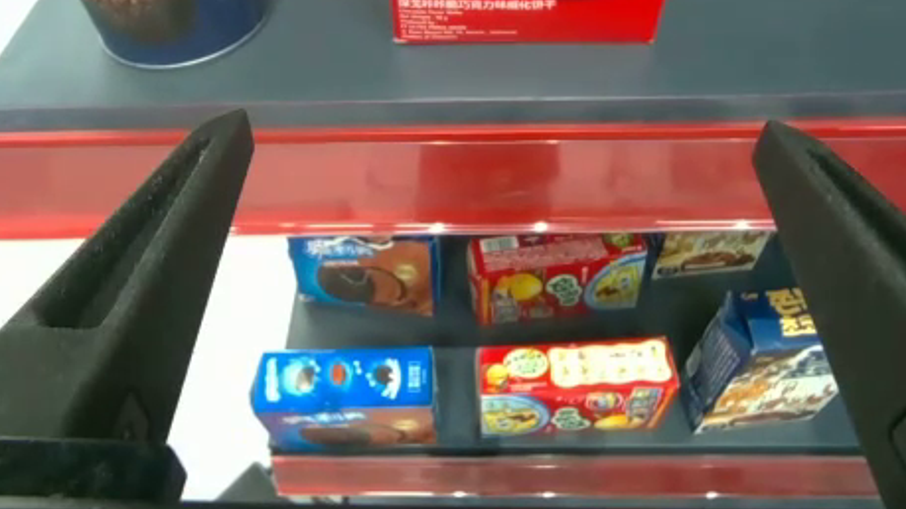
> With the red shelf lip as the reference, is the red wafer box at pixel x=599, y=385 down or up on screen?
Up
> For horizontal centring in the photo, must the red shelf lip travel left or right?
Left
